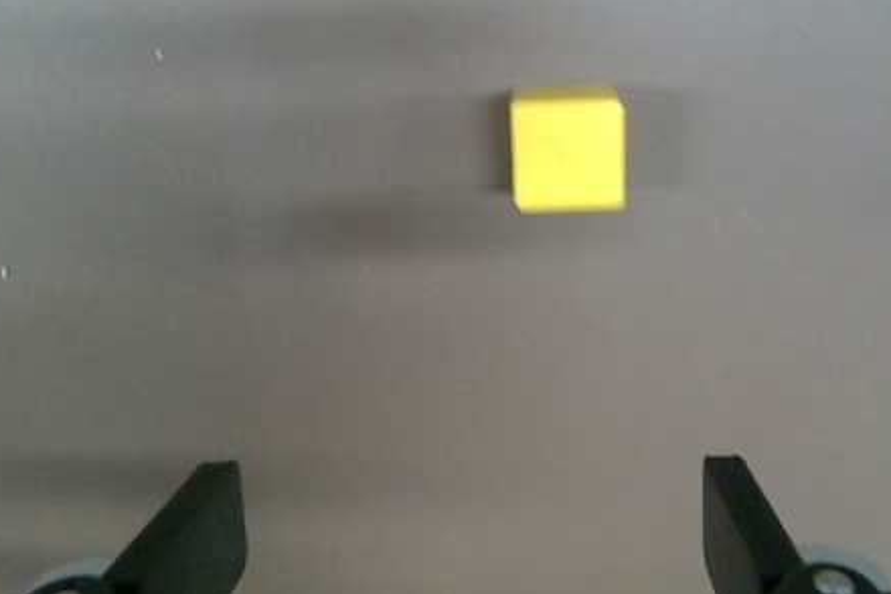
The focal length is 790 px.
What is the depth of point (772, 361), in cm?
43.1
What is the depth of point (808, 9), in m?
0.38
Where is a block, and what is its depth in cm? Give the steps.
Location: (568, 151)
Edge pixels: (567, 87), (570, 211)
Size in pixels = √((570 − 567)² + (211 − 87)²) = 124 px
True size ≈ 5.9 cm
Depth = focal length × true size ÷ size in pixels = 790 × 5.9 ÷ 124 = 37.6 cm
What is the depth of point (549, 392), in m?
0.44
